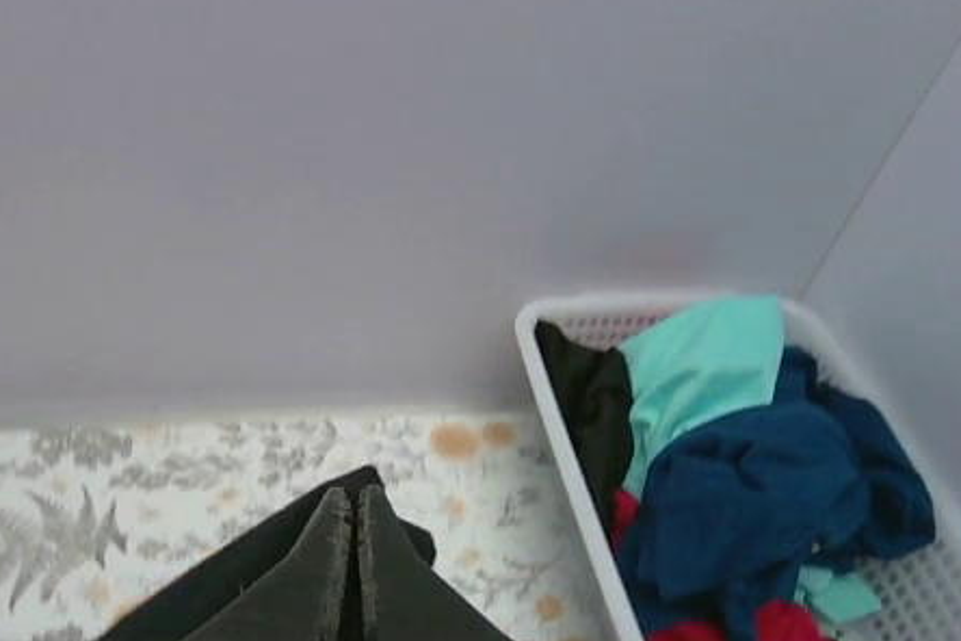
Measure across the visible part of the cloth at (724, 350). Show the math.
Actual size ≈ 14.4 cm
Endpoints: (630, 421), (781, 308)
Apparent size = √((781 - 630)² + (421 - 308)²) = 189 px
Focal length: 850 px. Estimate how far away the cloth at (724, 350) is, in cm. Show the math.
Distance from the camera = focal length × actual size / apparent size = 850 × 14.4 / 189 = 64.8 cm
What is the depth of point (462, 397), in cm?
74.7
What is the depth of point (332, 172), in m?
0.584
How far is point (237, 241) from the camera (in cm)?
61.5
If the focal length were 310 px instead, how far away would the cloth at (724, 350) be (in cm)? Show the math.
Distance from the camera = focal length × actual size / apparent size = 310 × 14.4 / 189 = 23.6 cm
